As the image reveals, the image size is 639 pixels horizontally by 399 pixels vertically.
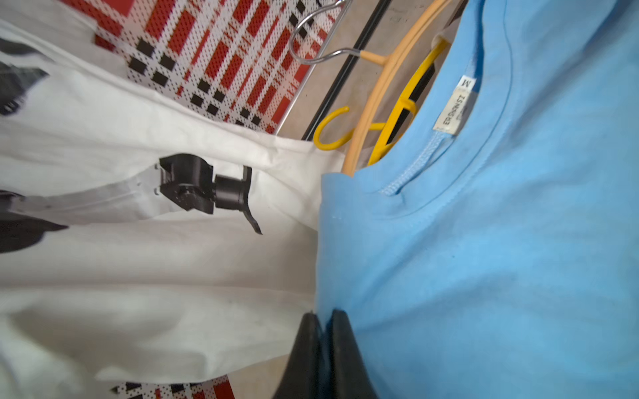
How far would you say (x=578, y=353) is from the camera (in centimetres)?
8.8

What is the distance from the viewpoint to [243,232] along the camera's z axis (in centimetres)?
24.8

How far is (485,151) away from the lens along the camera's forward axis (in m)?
0.12

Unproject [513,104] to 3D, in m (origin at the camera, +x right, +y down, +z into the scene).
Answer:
(0.108, -0.049, 0.127)

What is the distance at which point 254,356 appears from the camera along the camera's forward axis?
0.607 feet

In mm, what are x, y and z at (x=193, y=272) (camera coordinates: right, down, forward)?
(-101, 55, 175)

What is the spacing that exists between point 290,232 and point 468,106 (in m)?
0.23

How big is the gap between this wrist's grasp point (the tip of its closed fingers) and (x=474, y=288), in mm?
70

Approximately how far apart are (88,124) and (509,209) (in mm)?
325

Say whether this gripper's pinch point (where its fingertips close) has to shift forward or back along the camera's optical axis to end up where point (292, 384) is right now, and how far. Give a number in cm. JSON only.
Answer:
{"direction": "back", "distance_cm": 4.2}

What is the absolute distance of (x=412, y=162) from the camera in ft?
0.43

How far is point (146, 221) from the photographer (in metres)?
0.19

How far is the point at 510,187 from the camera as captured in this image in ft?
0.37

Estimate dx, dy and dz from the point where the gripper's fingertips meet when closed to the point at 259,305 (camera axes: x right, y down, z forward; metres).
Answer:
(-0.051, 0.031, 0.085)

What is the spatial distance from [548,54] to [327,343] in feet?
0.61

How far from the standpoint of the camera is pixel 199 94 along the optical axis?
1.523 feet

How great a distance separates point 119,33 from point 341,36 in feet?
1.33

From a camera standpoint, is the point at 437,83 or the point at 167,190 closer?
the point at 437,83

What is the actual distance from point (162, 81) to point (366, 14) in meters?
0.43

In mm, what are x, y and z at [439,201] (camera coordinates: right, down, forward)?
(61, 2, 117)

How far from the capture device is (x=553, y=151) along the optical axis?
0.371 feet

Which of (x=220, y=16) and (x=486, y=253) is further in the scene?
(x=220, y=16)

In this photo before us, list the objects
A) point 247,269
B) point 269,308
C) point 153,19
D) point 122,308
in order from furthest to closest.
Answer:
point 153,19 → point 247,269 → point 269,308 → point 122,308

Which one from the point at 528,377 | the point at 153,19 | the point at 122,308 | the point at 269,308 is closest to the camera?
the point at 528,377

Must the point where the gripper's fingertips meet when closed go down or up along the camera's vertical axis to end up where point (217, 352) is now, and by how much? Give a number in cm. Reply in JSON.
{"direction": "down", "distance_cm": 5.7}

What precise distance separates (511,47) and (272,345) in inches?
10.34

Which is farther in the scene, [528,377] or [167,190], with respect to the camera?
[167,190]
